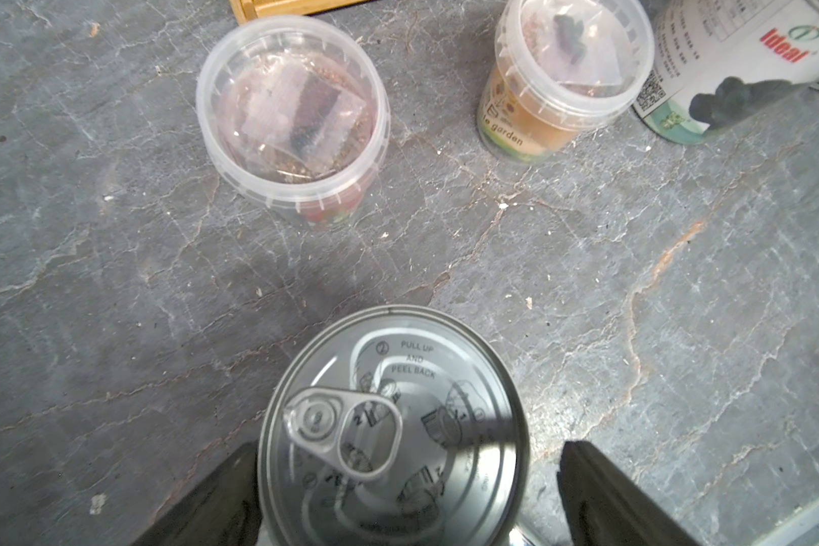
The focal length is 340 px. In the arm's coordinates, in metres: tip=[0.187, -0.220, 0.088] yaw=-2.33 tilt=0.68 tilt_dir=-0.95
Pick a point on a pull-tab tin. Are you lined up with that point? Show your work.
Pull-tab tin: at (391, 440)
Going straight down, the gripper lands at: (410, 463)
Offset right in the picture ~ -0.005 m
Offset up in the picture ~ 0.007 m
Picture right, in the arm's axes = (cos(yaw), sin(yaw)) = (cos(-2.33), sin(-2.33)) = (-0.688, -0.725)
Picture up, in the arm's axes = (-sin(yaw), cos(yaw)) = (0.725, -0.688)
Move = offset right * picture right + offset up * picture up = -0.005 * (-0.688, -0.725) + 0.007 * (0.725, -0.688) = (0.009, -0.001) m
Goal = tip + move = (0.187, -0.220) + (0.009, -0.001) = (0.196, -0.221) m
Length of the move = sqrt(0.009**2 + (-0.001)**2) = 0.009 m
Lined up (within 0.02 m)? 0.009 < 0.02, so yes
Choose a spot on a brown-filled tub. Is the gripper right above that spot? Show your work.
Brown-filled tub: at (565, 67)
Going straight down, the gripper lands at: (410, 463)
Offset right in the picture ~ 0.072 m
Offset up in the picture ~ 0.141 m
Picture right, in the arm's axes = (cos(yaw), sin(yaw)) = (cos(-2.33), sin(-2.33)) = (-0.688, -0.725)
Picture up, in the arm's axes = (-sin(yaw), cos(yaw)) = (0.725, -0.688)
Move = offset right * picture right + offset up * picture up = 0.072 * (-0.688, -0.725) + 0.141 * (0.725, -0.688) = (0.053, -0.149) m
Goal = tip + move = (0.187, -0.220) + (0.053, -0.149) = (0.240, -0.369) m
Length of the move = sqrt(0.053**2 + (-0.149)**2) = 0.158 m
Lined up (within 0.02 m)? 0.158 >= 0.02, so no
